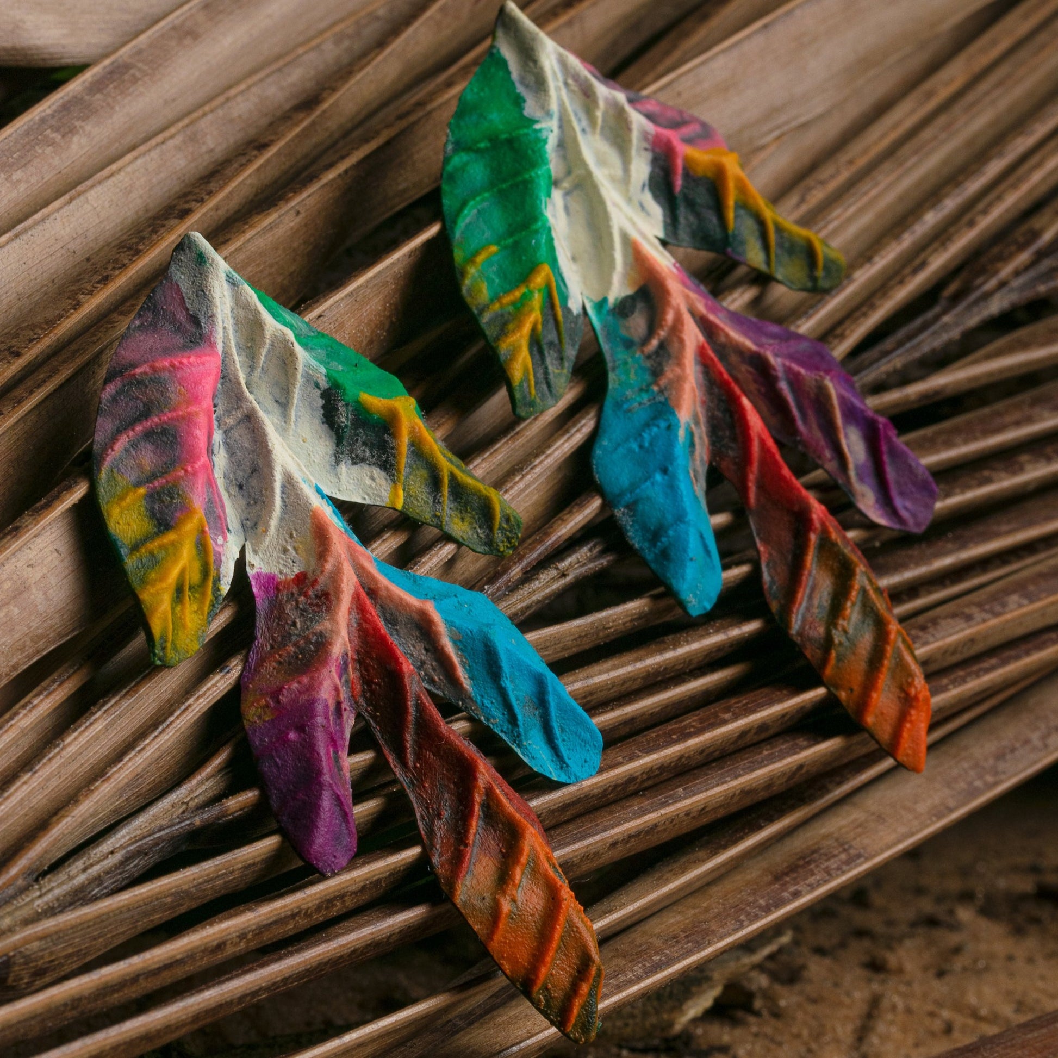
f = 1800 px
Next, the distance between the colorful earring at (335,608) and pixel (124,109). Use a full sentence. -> A string stretched from the colorful earring at (335,608) to pixel (124,109) would measure 6.5 cm.
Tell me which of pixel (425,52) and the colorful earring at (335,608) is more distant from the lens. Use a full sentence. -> Given pixel (425,52) and the colorful earring at (335,608), the farther one from the lens is pixel (425,52).
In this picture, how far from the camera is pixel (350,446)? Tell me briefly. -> In camera coordinates, pixel (350,446) has a depth of 18.2 cm.
